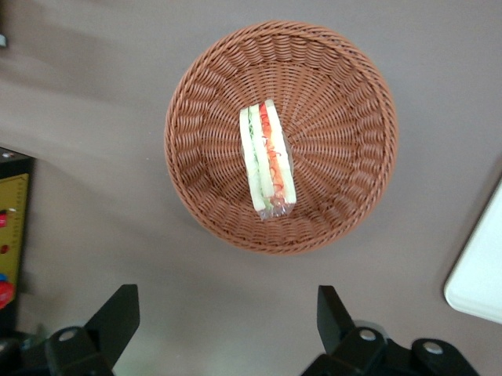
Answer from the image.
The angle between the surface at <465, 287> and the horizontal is 0°.
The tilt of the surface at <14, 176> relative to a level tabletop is 89°.
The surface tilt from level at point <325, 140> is 9°.
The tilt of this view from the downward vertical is 15°.
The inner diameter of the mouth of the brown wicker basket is 275 mm.
